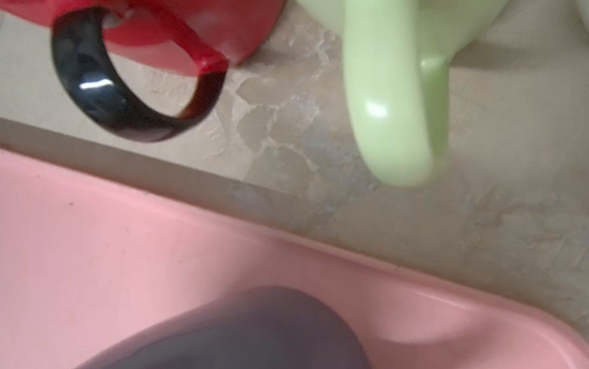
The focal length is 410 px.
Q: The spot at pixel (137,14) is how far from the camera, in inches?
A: Roughly 4.9 in.
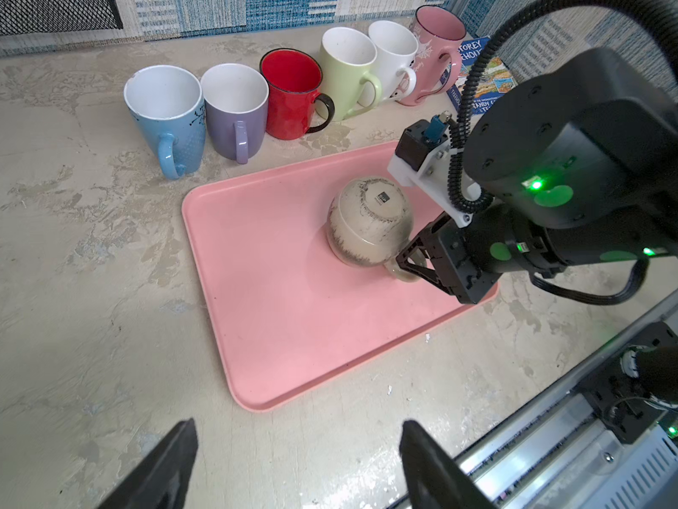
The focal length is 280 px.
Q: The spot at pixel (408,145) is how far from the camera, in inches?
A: Roughly 10.3 in.
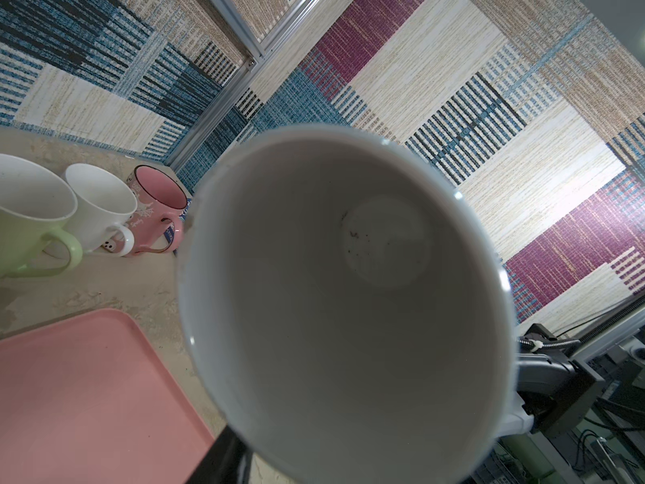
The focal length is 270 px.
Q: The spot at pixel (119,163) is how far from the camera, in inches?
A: Roughly 22.6 in.
